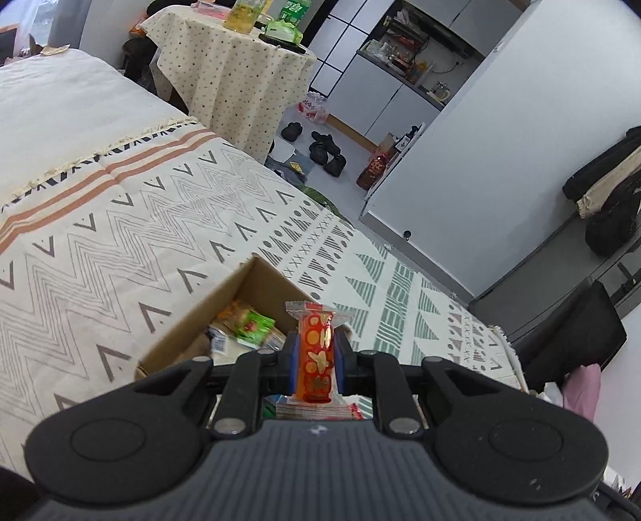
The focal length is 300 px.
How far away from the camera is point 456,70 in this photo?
2241 mm

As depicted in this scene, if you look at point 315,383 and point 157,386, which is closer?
point 157,386

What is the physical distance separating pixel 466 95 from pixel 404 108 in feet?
4.09

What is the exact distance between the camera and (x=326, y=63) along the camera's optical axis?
2642 mm

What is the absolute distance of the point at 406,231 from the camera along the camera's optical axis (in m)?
1.69

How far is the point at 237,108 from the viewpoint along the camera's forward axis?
76.8 centimetres

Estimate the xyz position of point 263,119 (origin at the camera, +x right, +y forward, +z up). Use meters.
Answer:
(-0.172, 0.838, 0.458)

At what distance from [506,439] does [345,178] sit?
6.559 feet

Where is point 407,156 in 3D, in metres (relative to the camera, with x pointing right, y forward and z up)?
(0.478, 1.474, 0.591)

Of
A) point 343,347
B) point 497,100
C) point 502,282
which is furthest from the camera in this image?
point 502,282

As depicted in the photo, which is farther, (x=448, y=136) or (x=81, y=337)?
(x=448, y=136)

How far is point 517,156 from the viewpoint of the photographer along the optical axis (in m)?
1.21

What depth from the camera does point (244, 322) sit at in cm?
34.2

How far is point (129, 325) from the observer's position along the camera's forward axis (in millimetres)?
302

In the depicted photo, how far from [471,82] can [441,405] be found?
63.35 inches

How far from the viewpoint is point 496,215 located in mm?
1426

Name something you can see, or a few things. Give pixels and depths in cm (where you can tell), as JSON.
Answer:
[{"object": "cardboard box", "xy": [192, 325]}, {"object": "orange snack bar", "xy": [317, 353], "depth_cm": 13.5}]

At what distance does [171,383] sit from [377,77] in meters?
2.76
